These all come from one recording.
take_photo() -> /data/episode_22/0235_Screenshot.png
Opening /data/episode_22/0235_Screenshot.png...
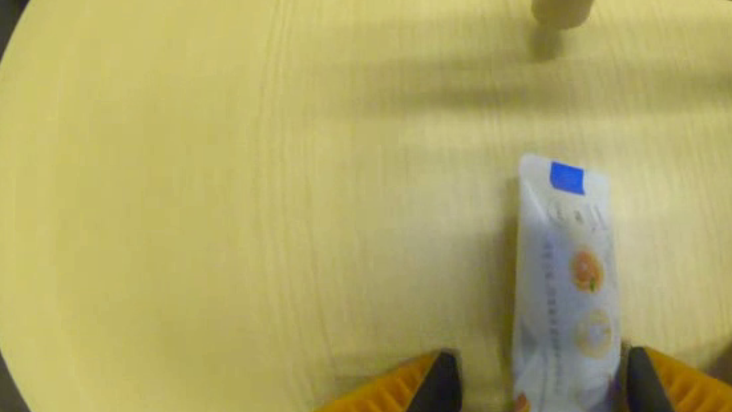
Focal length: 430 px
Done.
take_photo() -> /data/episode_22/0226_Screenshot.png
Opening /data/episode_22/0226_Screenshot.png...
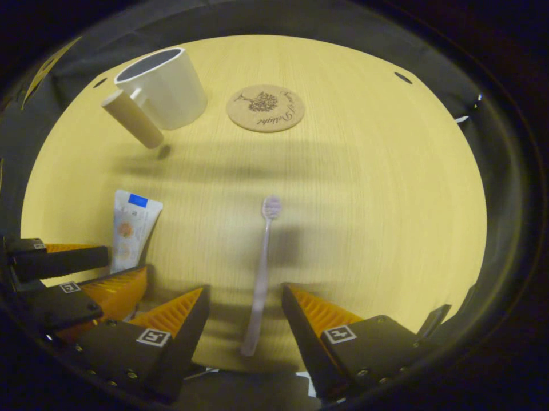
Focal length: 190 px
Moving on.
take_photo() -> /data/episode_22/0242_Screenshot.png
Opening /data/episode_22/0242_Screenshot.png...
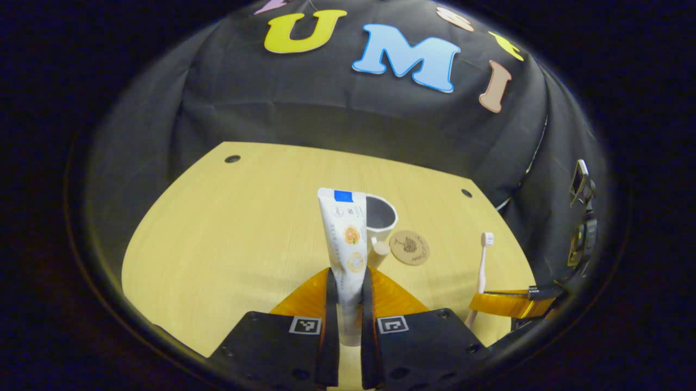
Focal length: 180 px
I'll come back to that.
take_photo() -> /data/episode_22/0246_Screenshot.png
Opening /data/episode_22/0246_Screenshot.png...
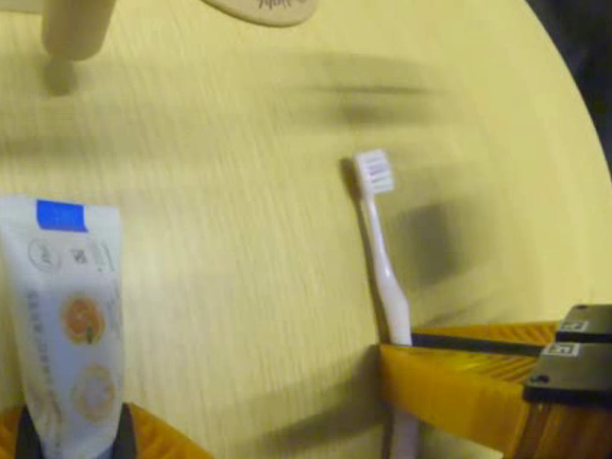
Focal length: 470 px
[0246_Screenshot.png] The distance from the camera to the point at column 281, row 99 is 203 millimeters.
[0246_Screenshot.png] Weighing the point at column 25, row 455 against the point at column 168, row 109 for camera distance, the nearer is the point at column 25, row 455.
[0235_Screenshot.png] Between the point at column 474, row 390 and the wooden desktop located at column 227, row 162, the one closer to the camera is the point at column 474, row 390.
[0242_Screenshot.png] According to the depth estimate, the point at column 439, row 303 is 243 millimeters from the camera.
